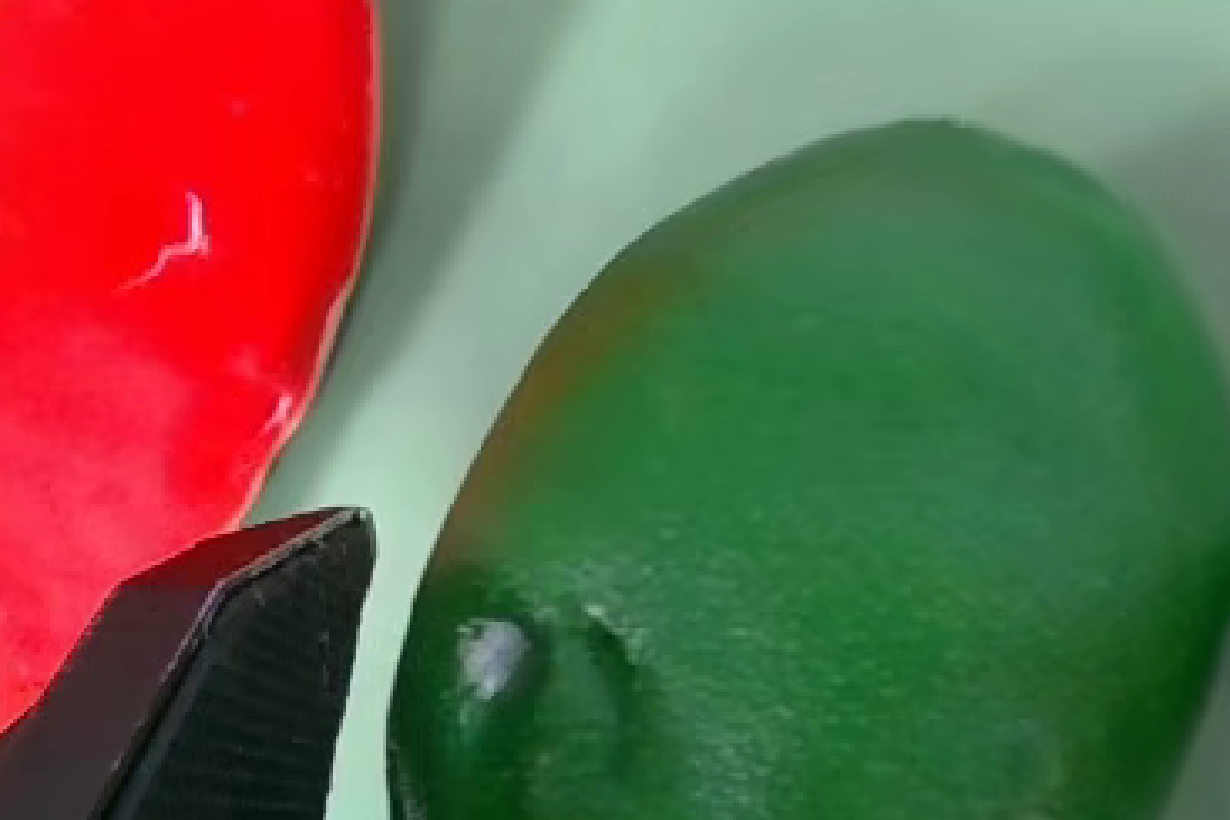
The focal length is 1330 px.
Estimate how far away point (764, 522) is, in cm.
8.0
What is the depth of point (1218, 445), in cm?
8.5
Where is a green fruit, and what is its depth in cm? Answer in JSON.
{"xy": [831, 657], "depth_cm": 7.9}
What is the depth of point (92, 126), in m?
0.12
